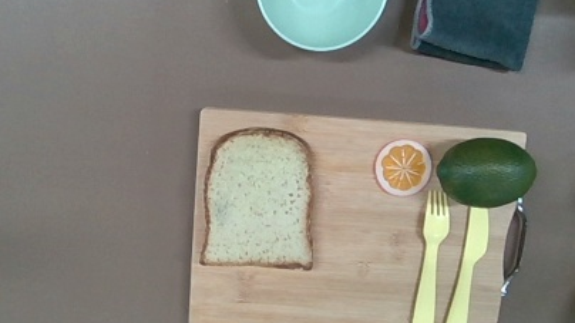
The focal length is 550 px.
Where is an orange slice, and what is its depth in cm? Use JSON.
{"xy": [402, 162], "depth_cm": 55.3}
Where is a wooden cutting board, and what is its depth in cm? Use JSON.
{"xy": [357, 288], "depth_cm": 58.0}
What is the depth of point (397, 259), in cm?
57.3
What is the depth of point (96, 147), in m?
0.577
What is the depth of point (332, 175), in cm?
56.1
